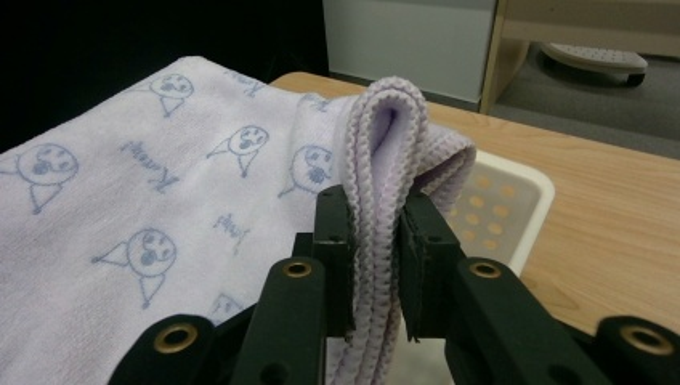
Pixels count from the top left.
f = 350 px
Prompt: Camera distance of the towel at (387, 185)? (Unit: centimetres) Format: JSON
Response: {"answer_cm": 9.3}

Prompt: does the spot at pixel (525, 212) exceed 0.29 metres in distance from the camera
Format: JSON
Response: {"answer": false}

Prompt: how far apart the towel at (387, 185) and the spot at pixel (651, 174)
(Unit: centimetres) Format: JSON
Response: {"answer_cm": 31.7}

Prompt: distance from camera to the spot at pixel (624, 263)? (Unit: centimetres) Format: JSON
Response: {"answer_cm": 23.3}

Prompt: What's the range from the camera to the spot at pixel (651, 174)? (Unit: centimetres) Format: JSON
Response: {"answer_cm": 28.9}

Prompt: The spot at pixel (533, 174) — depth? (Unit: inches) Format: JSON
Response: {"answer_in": 7.4}

